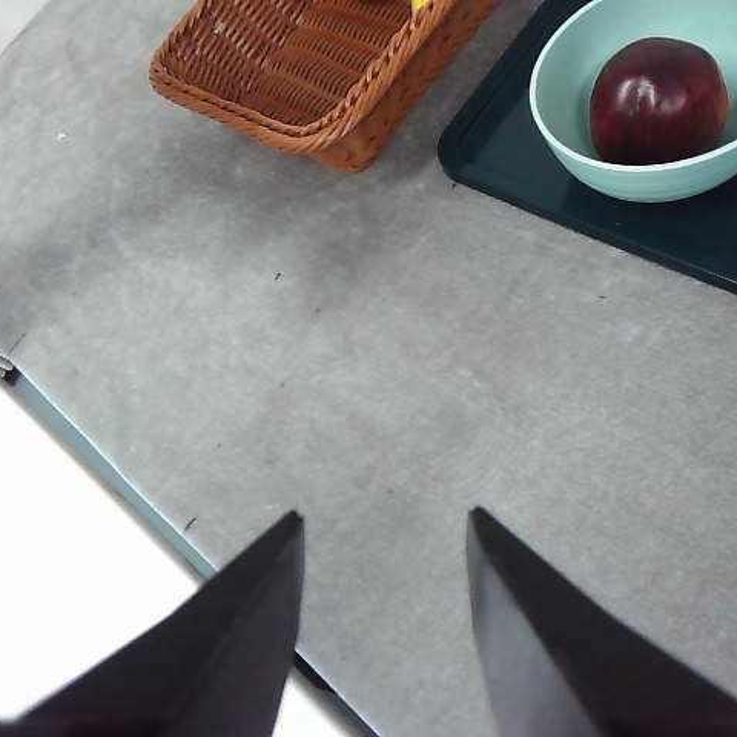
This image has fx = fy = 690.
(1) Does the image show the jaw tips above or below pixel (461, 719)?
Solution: Above.
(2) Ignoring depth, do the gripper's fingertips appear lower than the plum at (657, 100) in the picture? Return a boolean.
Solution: True.
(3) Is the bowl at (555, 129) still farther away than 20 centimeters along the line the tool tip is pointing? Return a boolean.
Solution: True
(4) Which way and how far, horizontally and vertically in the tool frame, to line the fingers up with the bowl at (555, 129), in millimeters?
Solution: Right by 86 millimeters, up by 57 millimeters.
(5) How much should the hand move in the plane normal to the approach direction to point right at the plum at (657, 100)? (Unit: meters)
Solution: Right by 0.125 meters, up by 0.070 meters.
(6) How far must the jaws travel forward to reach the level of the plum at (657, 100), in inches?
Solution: 9.2 inches.
